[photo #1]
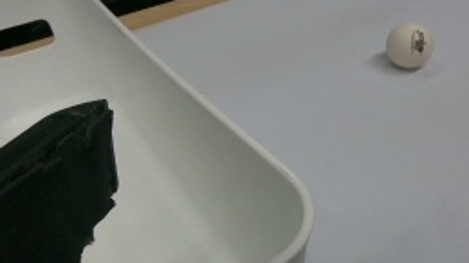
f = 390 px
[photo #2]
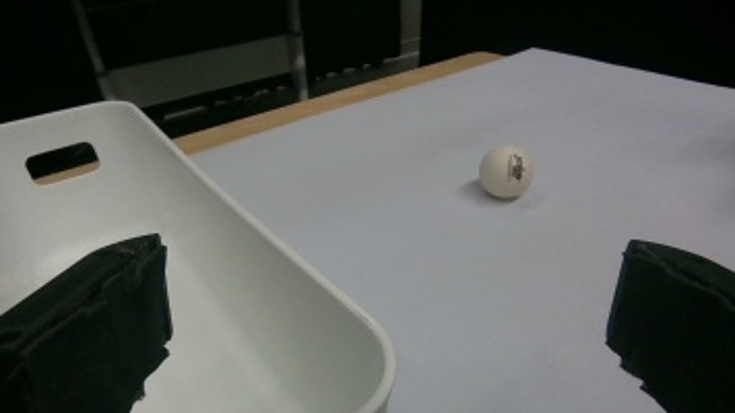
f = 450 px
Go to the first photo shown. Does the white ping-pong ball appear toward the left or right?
Right
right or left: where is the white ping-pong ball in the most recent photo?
Right
